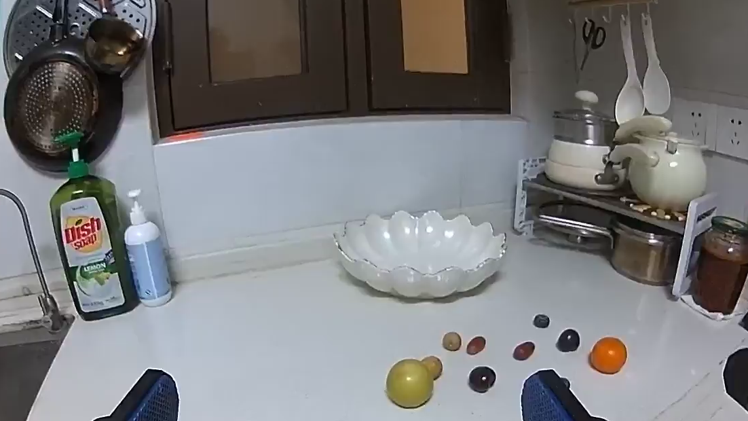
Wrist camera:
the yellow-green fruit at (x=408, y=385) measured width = 46 millimeters
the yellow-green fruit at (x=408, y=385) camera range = 394 millimeters
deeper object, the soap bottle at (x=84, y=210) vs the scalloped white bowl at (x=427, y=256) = the scalloped white bowl
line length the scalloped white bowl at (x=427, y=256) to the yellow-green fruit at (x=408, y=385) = 397 millimeters
